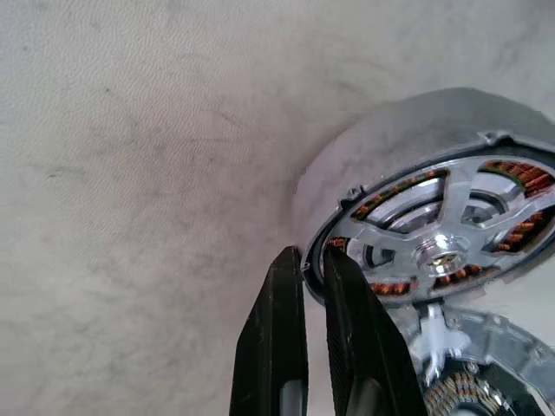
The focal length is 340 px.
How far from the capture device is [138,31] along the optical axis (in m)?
0.09

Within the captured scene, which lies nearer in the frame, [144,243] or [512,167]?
[512,167]

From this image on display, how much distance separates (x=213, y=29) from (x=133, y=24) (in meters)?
0.02

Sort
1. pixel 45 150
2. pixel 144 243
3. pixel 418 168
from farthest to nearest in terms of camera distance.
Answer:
pixel 144 243 > pixel 45 150 > pixel 418 168

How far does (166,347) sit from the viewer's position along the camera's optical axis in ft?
0.51

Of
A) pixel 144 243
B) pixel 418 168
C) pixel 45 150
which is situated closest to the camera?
pixel 418 168

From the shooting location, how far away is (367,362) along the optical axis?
2.42 inches

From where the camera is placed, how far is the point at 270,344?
2.59 inches

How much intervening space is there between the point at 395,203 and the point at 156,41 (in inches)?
3.10

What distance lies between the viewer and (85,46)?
9.0 cm

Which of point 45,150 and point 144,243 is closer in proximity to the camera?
point 45,150

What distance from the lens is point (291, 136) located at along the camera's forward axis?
12.1 centimetres

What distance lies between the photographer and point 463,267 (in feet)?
0.39

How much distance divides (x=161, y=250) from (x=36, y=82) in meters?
0.07

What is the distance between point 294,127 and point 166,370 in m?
0.13

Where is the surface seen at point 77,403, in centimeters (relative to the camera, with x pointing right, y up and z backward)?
(-9.0, -9.1, -15.3)

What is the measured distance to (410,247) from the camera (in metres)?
0.10

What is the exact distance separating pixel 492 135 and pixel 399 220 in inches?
1.22

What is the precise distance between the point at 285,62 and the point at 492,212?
77mm

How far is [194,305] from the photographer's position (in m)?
0.15

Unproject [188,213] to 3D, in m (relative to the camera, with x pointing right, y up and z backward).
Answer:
(-0.032, -0.003, -0.126)

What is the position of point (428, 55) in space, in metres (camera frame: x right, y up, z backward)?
(0.054, 0.052, -0.119)
